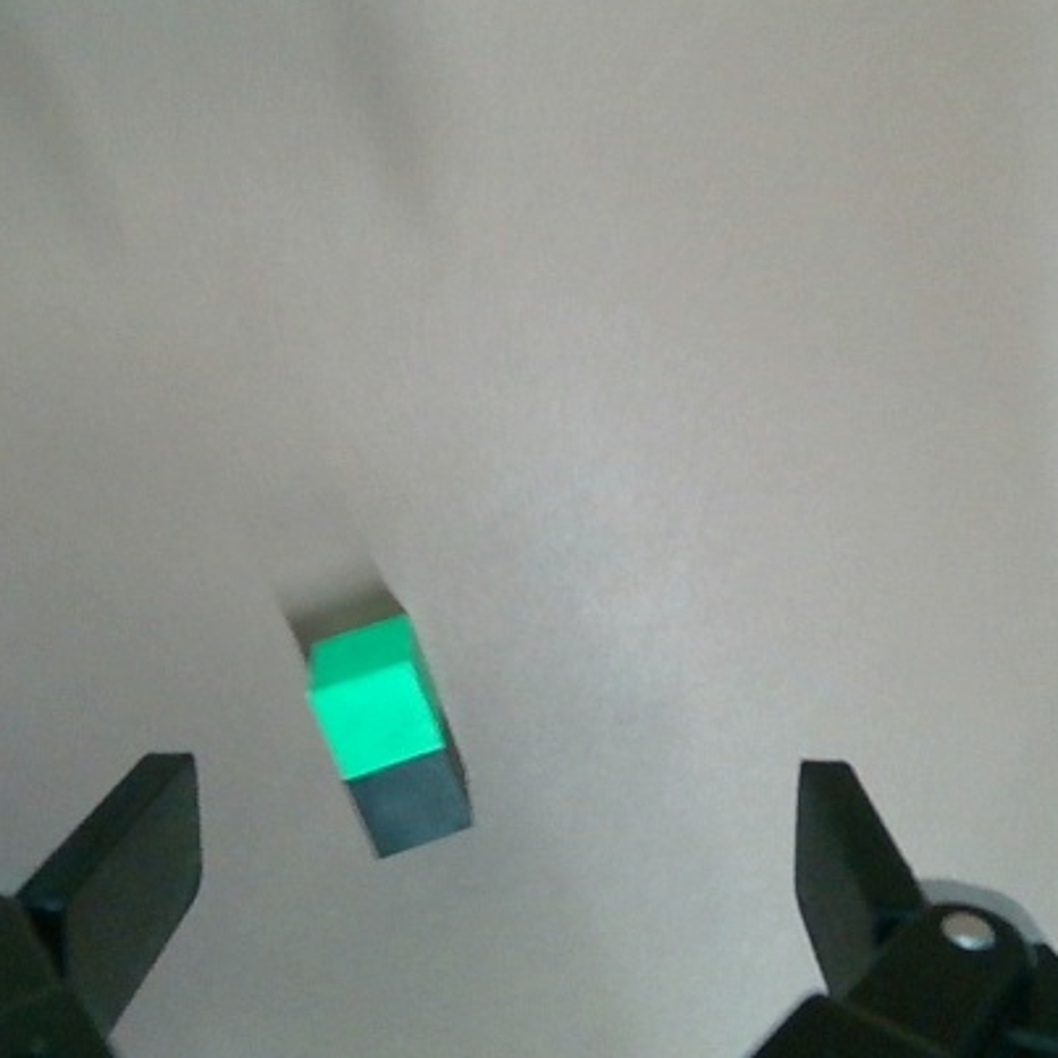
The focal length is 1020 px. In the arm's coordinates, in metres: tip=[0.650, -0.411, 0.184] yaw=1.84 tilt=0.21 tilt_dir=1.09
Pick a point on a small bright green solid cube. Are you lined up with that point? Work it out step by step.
Small bright green solid cube: pixel (374, 697)
Spot straight below the gripper: (449, 499)
Gap right in the image: about -0.028 m
Gap up in the image: about -0.055 m
Image right, in the arm's axes = (cos(yaw), sin(yaw)) = (cos(1.84), sin(1.84)) = (-0.266, 0.964)
Image up, in the arm's axes = (-sin(yaw), cos(yaw)) = (-0.964, -0.266)
Move = gap right * image right + gap up * image up = -0.028 * (-0.266, 0.964) + (-0.055) * (-0.964, -0.266) = (0.060, -0.012) m
Target = tip + move = (0.650, -0.411) + (0.060, -0.012) = (0.710, -0.423) m
Length of the move = sqrt(0.060^2 + (-0.012)^2) = 0.061 m
Lined up (within 0.02 m)? 0.061 >= 0.02, so no
